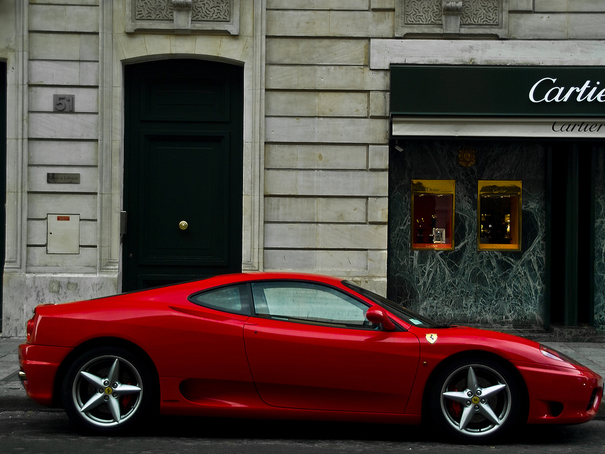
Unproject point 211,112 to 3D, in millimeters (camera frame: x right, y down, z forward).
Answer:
(-1347, -1689, 11168)

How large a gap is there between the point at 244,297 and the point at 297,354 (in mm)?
667

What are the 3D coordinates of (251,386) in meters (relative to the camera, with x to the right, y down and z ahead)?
(-0.39, 1.23, 5.85)

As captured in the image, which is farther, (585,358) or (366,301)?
(585,358)

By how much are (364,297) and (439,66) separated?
18.3ft

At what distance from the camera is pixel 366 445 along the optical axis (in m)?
5.91

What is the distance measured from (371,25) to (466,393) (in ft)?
21.7

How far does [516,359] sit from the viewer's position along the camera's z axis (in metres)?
5.82

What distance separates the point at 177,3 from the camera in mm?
10789

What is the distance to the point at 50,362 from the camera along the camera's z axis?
19.4 feet

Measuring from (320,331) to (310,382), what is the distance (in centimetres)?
40

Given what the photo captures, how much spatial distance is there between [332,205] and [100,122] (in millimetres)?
3520

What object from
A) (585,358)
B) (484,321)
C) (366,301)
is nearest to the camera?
(366,301)

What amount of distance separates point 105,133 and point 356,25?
3.93 meters

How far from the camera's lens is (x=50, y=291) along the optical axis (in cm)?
1065

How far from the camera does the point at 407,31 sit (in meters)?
10.9

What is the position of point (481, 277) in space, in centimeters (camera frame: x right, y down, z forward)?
(266, 75, 1123)

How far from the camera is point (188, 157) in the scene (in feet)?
36.7

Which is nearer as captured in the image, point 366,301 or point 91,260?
point 366,301

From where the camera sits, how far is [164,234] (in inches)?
440

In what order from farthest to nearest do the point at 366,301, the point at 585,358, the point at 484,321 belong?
1. the point at 484,321
2. the point at 585,358
3. the point at 366,301

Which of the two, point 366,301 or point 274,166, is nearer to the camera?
point 366,301

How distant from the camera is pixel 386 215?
10.9m
